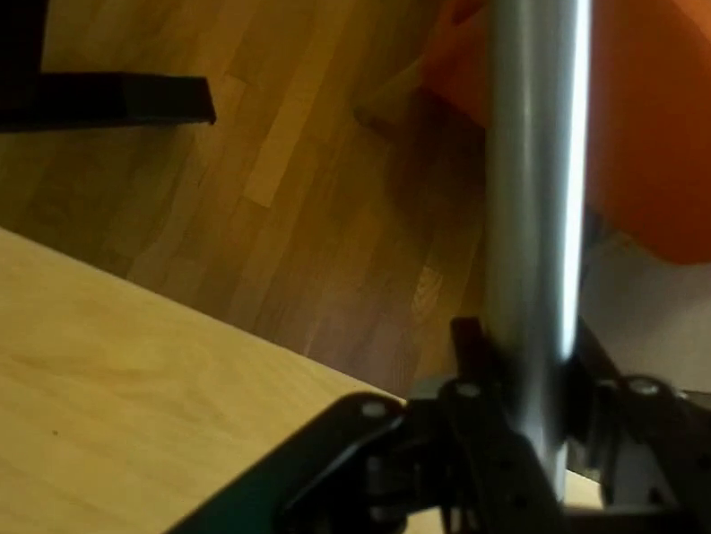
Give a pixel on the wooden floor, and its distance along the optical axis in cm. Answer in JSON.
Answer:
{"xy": [292, 225], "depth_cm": 125.3}

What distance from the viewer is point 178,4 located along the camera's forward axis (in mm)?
1223

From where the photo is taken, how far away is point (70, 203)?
1.09m

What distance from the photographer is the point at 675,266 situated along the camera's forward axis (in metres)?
1.28

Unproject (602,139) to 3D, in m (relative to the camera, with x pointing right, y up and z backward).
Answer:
(0.396, 0.205, -1.037)

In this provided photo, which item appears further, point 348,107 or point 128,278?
point 348,107

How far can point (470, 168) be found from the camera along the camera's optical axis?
145.4 cm

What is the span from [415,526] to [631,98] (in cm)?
73.8

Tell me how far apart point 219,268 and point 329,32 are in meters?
0.54

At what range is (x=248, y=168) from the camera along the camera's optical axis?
1.23 metres

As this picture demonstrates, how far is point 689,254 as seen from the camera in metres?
1.23

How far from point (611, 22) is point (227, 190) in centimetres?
69.4

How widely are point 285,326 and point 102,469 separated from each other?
2.836 feet

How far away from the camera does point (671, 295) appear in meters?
1.26

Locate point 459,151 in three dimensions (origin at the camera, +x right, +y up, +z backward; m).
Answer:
(0.231, 0.256, -1.448)

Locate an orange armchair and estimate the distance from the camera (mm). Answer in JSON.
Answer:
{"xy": [703, 144], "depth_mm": 946}

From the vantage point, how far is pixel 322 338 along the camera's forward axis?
1.25 metres

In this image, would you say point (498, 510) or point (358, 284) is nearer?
point (498, 510)

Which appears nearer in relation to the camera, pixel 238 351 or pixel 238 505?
pixel 238 505
